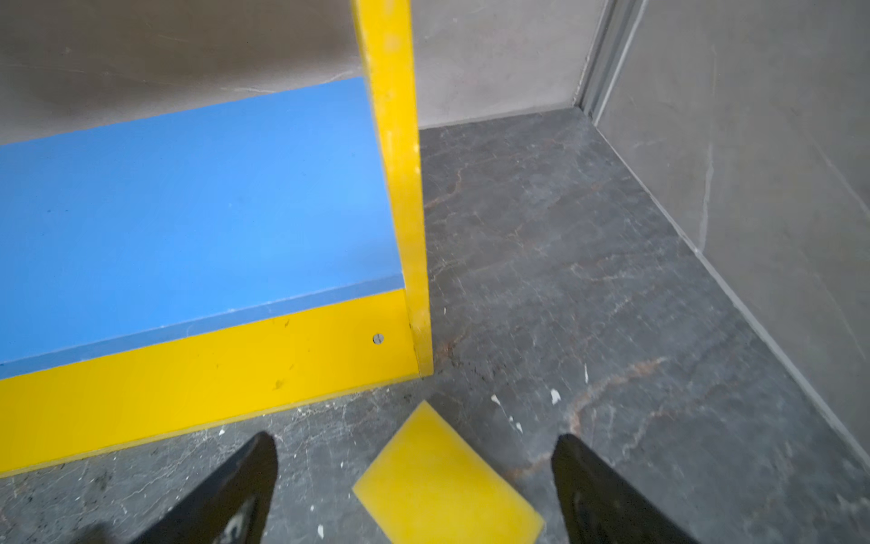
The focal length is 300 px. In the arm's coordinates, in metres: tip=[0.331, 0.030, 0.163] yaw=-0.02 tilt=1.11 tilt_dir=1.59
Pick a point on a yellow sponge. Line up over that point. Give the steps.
Yellow sponge: pixel (430, 492)
Spot straight below the gripper: (435, 486)
Offset right in the picture ≈ -0.003 m
Offset up in the picture ≈ -0.003 m
Picture right, in the arm's axes = (cos(yaw), sin(yaw)) = (cos(-0.02), sin(-0.02)) = (1.000, -0.020)
Picture up, in the arm's axes = (-sin(yaw), cos(yaw)) = (0.020, 1.000)
Move = offset right × picture right + offset up × picture up = -0.003 × (1.000, -0.020) + (-0.003) × (0.020, 1.000) = (-0.003, -0.003) m
New position = tip + move = (0.331, 0.030) + (-0.003, -0.003) = (0.328, 0.027) m
Distance to move = √((-0.003)² + (-0.003)²) = 0.004 m
Lined up before the move (within 0.02 m)? 0.004 < 0.02, so yes
